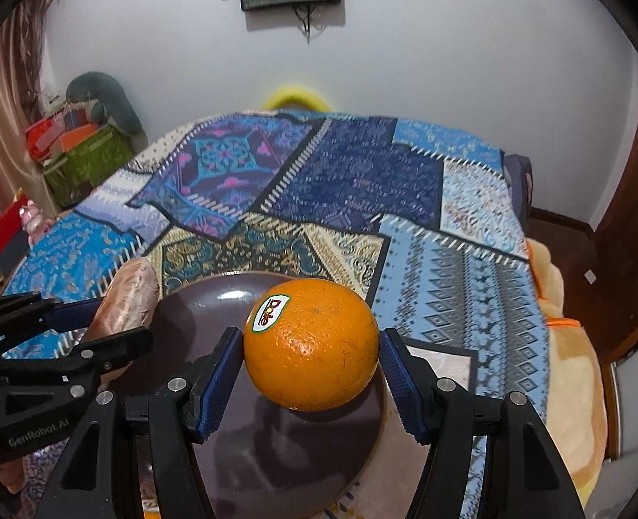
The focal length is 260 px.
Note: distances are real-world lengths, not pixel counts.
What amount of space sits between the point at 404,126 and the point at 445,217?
19.7cm

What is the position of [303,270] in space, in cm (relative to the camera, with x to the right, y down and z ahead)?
(-1.4, 1.0, 24.1)

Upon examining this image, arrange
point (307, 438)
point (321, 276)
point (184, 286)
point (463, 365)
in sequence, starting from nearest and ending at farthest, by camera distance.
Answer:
point (307, 438) < point (463, 365) < point (184, 286) < point (321, 276)

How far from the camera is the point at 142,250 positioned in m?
0.244

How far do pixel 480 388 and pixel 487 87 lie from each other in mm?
1260

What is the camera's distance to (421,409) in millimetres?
63

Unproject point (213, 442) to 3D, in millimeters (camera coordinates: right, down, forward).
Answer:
(-67, 117, 128)

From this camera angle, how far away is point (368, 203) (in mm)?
293

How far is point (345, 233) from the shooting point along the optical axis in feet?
0.877

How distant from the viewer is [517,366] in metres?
0.153

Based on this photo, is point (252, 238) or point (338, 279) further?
point (252, 238)

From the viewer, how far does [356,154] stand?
35.3 cm

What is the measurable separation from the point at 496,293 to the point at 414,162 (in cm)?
20.8

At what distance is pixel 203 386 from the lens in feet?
0.223

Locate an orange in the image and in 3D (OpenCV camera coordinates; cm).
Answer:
[313,344], at (-0.2, 3.2, 9.5)

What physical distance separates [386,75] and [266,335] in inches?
45.97

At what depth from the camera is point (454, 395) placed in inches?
2.49

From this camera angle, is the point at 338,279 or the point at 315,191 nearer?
the point at 338,279
